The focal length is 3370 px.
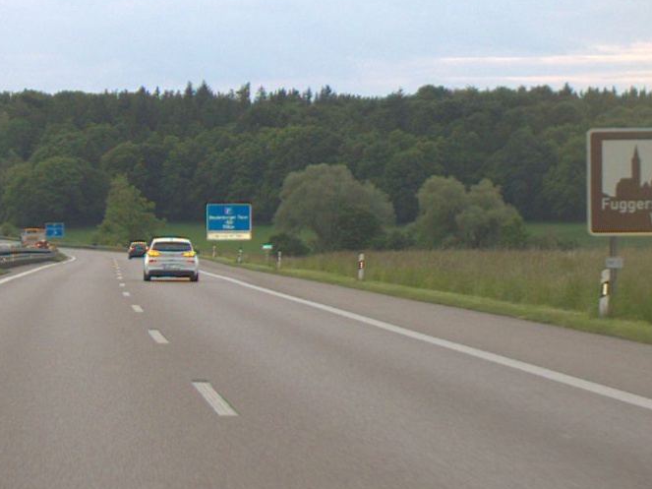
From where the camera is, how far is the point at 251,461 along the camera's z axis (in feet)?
72.4

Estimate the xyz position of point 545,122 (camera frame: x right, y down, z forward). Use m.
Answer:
(4.15, -2.29, 64.27)

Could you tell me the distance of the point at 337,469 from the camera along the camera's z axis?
21510 millimetres

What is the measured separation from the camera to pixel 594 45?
64.4m

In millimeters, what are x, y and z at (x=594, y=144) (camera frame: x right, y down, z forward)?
(5083, -1882, 64348)

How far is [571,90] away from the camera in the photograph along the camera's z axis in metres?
64.2

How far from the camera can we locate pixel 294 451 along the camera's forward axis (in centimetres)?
2325

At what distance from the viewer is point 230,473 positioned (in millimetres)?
20954

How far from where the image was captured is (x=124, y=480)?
2054cm

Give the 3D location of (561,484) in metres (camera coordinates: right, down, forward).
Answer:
(1.41, 1.43, 20.34)

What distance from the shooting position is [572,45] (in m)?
64.4

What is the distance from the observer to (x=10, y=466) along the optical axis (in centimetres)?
2148
